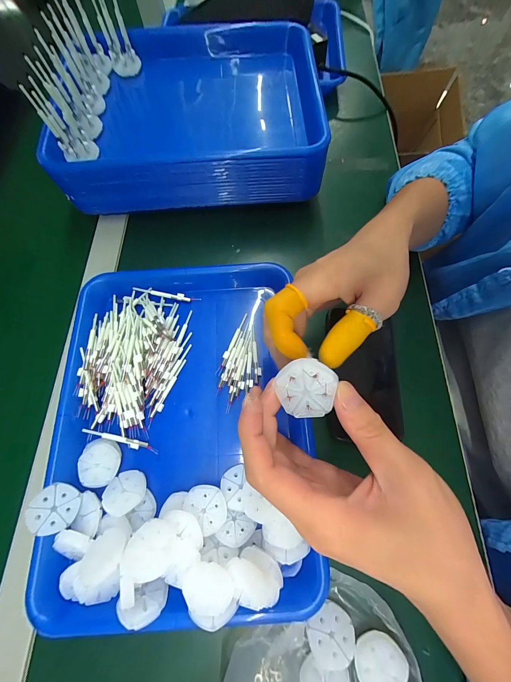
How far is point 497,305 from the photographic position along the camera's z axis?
25.7 centimetres

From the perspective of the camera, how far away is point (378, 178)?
40.3 centimetres

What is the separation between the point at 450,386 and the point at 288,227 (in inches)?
12.57

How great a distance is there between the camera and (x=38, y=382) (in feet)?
2.784

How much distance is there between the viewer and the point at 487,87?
1.491 metres

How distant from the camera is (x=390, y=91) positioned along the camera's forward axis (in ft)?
2.593

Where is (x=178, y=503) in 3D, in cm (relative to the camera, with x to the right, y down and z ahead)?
(-6.9, 14.7, 23.7)

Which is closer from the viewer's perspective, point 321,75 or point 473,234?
point 473,234

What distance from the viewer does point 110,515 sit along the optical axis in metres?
0.232

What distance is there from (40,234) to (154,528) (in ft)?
2.787

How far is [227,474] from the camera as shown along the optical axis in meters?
0.254

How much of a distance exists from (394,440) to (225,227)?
35.3cm

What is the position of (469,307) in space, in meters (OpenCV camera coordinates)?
(0.231, -0.037, 0.285)

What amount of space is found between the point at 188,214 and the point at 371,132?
32.5 cm

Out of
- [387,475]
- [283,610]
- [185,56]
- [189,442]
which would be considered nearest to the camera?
[387,475]

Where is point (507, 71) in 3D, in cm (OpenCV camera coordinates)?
(147.7, -158.0, 154.6)

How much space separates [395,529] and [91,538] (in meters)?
0.245

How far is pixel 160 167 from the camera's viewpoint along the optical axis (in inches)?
11.69

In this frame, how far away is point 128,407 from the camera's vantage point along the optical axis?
27.6cm

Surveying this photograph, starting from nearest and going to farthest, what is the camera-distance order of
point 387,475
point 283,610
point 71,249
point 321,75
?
point 387,475 → point 283,610 → point 321,75 → point 71,249

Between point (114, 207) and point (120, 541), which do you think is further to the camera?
point (114, 207)

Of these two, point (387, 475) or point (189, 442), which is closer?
point (387, 475)

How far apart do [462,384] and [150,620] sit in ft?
1.340
